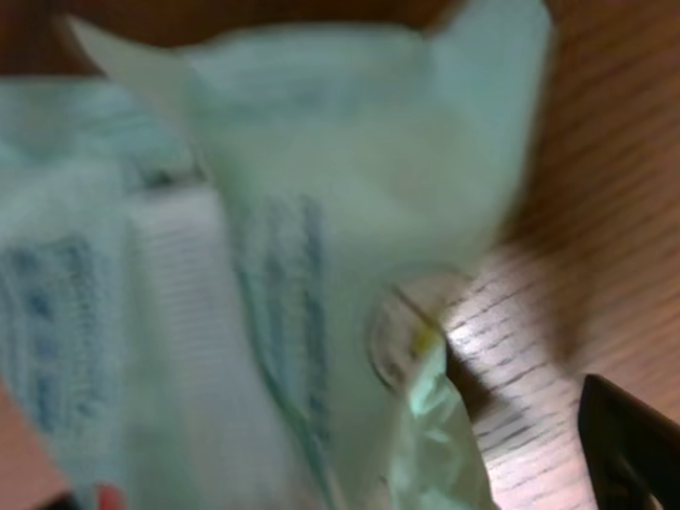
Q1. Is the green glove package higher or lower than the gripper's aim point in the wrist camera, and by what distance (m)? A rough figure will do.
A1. The gripper-frame vertical offset from the gripper line to the green glove package comes out to 0.04 m up.

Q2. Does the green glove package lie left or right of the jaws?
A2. To grasp the green glove package, the jaws have to slide left.

